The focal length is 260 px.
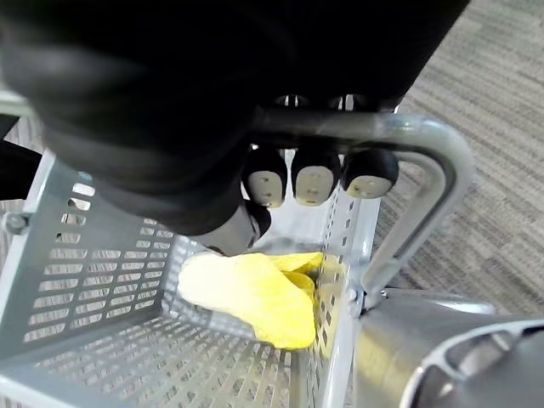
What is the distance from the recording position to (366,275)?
127 millimetres

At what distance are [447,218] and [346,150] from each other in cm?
52.3

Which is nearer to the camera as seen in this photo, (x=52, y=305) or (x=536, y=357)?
(x=536, y=357)

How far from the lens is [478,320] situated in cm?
9.0

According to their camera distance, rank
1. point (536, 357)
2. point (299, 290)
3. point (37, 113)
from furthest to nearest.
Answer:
point (299, 290) → point (536, 357) → point (37, 113)

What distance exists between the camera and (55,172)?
0.207 metres

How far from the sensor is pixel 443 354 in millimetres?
80

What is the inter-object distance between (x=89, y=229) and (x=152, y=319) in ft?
0.484

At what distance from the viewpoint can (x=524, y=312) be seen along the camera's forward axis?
41.4 centimetres

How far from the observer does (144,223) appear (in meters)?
0.319

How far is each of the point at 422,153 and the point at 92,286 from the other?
0.986 ft

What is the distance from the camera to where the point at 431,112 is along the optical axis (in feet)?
1.786

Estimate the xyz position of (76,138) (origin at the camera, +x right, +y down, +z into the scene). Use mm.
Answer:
(-35, -14, 48)

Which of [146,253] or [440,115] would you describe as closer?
[146,253]

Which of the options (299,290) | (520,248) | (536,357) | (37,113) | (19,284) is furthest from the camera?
(520,248)

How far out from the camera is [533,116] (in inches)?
18.42

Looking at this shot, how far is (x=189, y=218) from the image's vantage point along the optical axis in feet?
0.236

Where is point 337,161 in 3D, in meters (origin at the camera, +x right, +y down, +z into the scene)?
(0.024, -0.017, 0.085)

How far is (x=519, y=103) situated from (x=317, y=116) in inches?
25.86

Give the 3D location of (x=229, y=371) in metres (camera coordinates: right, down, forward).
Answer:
(-0.035, 0.157, 0.256)

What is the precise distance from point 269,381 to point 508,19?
808 mm

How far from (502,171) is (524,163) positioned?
0.035 meters
